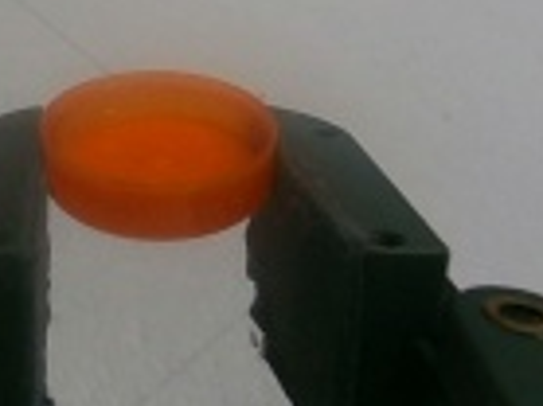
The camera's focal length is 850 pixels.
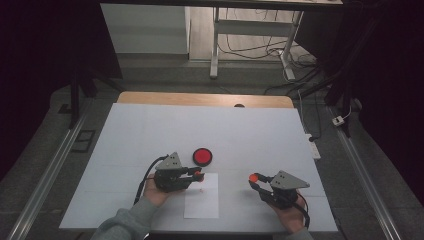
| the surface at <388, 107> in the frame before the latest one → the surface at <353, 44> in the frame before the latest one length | 24 mm |
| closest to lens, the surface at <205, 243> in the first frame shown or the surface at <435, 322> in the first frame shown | The surface at <435, 322> in the first frame shown |
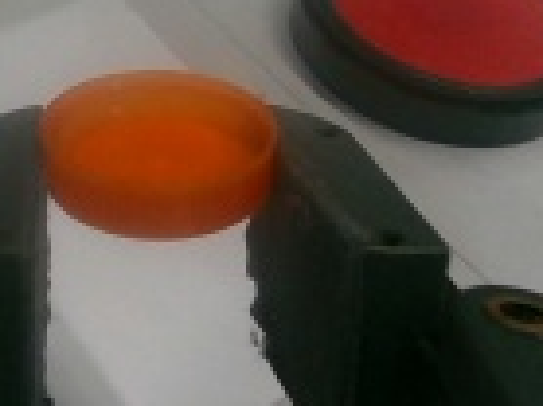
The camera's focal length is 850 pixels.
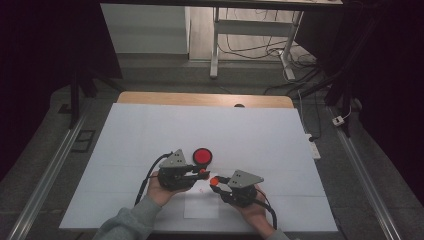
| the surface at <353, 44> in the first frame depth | 242 mm |
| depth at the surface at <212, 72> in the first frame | 219 mm |
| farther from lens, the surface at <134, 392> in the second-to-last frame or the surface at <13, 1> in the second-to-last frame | The surface at <13, 1> in the second-to-last frame |
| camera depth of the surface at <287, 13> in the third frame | 216 mm |
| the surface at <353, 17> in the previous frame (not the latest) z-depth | 201 mm |
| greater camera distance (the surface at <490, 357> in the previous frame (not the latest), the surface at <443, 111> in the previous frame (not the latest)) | The surface at <443, 111> in the previous frame (not the latest) |
